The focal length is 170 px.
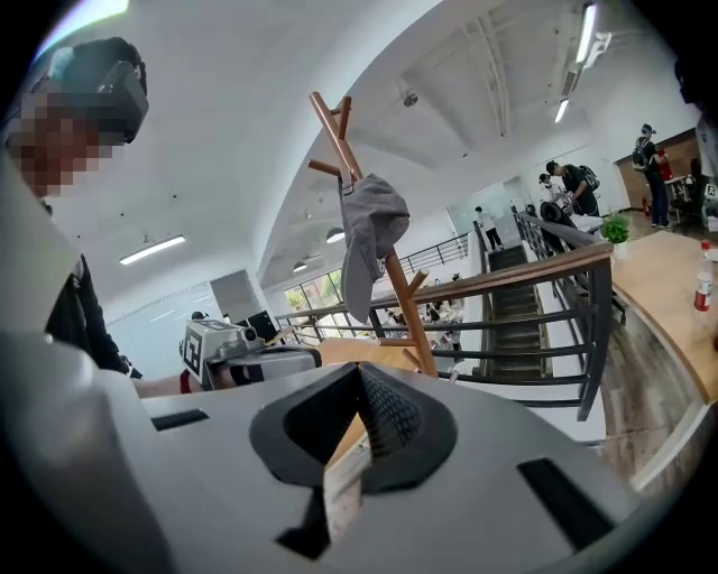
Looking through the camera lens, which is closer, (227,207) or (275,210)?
(275,210)

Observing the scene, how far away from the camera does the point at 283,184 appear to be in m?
1.174

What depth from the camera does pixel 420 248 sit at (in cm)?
579.8

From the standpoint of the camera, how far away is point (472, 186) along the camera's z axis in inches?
156.34

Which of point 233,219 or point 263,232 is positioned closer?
point 263,232

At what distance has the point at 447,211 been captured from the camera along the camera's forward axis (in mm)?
4791

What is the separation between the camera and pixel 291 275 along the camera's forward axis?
545.1 cm

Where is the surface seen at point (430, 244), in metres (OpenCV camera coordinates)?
(2.379, -1.369, 5.504)

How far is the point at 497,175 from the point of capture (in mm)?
3386

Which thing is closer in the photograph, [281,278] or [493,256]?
[493,256]

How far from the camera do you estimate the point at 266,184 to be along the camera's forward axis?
1443mm

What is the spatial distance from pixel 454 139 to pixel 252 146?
4.109 meters

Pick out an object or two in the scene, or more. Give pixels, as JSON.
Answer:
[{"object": "cap", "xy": [368, 240]}, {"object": "rack", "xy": [402, 293]}]

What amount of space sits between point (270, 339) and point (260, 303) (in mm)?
1245

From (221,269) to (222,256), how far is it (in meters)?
0.261

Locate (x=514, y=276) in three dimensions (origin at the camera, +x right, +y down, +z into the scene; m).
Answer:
(0.517, -0.028, 0.457)

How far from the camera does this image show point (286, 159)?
1034 mm

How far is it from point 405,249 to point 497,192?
11.941ft
